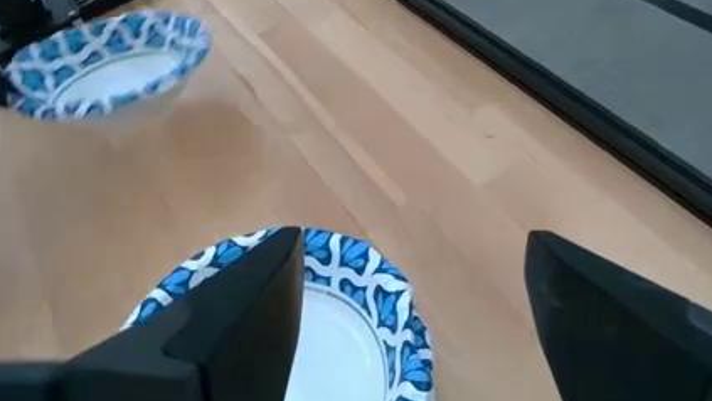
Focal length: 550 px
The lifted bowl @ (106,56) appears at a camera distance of 53.7 cm.
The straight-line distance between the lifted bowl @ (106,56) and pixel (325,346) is 37.9 cm.
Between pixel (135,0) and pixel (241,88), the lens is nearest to pixel (241,88).
